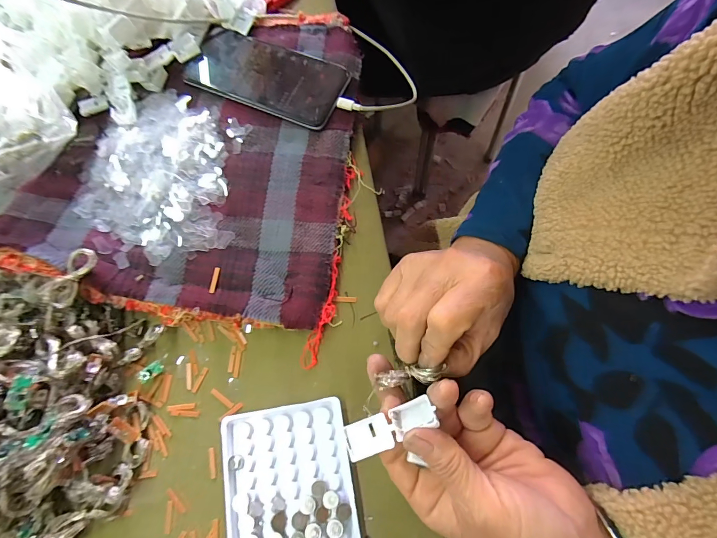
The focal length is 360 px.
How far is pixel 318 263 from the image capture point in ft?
1.001

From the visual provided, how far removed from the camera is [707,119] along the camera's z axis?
7.11 inches

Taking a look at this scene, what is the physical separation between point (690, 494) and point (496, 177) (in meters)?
0.242

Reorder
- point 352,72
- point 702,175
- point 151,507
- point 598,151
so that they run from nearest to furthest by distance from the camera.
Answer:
point 702,175 → point 598,151 → point 151,507 → point 352,72

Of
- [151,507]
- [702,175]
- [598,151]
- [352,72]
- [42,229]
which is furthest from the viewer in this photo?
[352,72]

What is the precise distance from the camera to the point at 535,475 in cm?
21.2

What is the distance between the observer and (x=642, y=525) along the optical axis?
17.8 cm

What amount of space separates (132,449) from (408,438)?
227mm

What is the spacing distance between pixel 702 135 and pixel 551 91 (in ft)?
0.576

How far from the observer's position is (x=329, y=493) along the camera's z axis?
10.22 inches

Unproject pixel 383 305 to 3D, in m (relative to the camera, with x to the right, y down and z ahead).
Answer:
(0.017, 0.025, 0.244)

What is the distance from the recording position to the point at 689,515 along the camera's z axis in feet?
0.552

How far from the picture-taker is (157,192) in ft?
1.077

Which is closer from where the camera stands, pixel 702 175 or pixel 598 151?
pixel 702 175

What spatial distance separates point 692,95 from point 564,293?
0.123 meters

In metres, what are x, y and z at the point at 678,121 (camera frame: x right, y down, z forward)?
(0.166, -0.077, 0.188)

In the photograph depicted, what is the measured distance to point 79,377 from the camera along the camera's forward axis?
28.7 centimetres

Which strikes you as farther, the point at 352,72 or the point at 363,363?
the point at 352,72

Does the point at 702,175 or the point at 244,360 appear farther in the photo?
the point at 244,360

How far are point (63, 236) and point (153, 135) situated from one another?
0.394 ft

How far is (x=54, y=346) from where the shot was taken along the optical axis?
0.910ft

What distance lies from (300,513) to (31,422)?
21.0 centimetres

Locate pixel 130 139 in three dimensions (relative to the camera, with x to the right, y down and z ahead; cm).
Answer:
(-21.6, -12.3, 34.3)
